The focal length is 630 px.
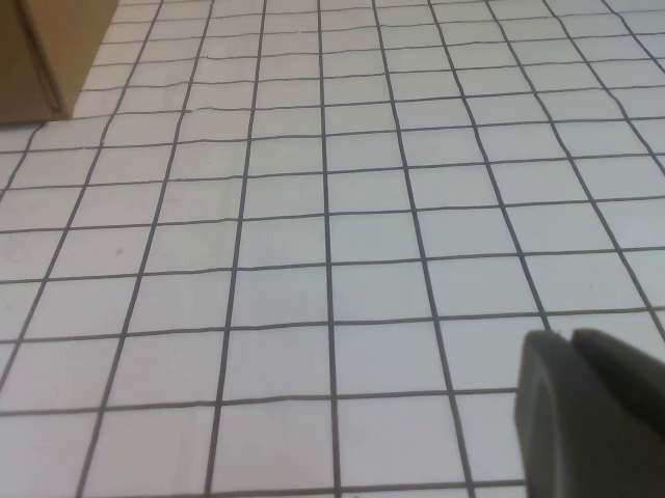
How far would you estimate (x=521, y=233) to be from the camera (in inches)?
12.80

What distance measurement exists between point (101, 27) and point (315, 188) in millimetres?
282

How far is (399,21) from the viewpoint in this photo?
52.0cm

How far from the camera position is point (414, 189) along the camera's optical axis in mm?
357

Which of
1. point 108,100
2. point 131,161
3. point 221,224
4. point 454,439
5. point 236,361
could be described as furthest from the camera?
point 108,100

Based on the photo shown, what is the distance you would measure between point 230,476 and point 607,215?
0.232 metres

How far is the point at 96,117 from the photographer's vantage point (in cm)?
43.3

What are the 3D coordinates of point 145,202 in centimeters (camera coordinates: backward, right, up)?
(-36.1, -10.2, 3.1)

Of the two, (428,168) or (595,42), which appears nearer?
(428,168)

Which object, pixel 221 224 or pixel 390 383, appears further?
pixel 221 224

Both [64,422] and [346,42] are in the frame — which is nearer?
[64,422]

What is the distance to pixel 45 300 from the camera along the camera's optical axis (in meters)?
0.309

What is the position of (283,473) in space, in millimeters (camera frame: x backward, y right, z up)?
(-236, -15, -82)

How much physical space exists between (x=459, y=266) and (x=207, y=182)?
0.158 meters

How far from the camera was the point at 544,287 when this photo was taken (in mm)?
297

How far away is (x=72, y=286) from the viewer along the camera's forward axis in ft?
1.031

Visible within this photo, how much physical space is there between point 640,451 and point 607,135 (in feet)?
1.180

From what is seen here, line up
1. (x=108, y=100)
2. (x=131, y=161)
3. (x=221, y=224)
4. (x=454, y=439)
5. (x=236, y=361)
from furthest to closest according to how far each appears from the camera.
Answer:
(x=108, y=100), (x=131, y=161), (x=221, y=224), (x=236, y=361), (x=454, y=439)

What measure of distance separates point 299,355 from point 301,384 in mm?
15

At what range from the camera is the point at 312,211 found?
348mm

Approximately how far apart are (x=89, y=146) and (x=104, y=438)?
0.221 metres

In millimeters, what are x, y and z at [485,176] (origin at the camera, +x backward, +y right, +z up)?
(-362, 93, 46)

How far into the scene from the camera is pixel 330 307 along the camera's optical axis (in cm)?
29.4
